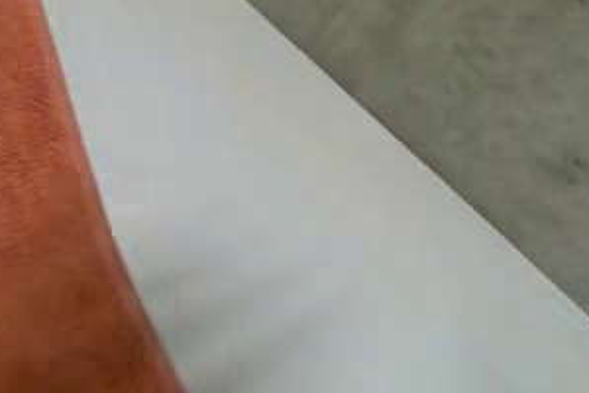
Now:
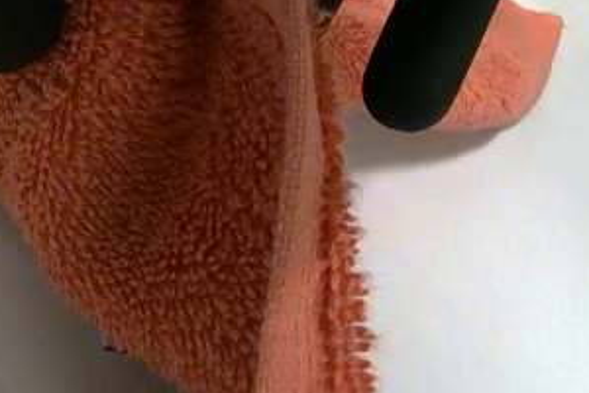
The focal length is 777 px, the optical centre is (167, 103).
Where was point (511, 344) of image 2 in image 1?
out of view
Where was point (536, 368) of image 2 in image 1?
out of view
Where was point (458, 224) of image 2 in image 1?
out of view
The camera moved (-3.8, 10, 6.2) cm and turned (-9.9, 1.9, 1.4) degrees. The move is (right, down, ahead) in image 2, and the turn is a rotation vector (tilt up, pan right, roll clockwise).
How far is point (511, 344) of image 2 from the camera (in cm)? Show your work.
Same point in image 1: out of view, so can't triangulate
Depth: about 18.5 cm
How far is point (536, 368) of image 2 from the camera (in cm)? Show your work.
Same point in image 1: out of view, so can't triangulate
Depth: about 18.3 cm
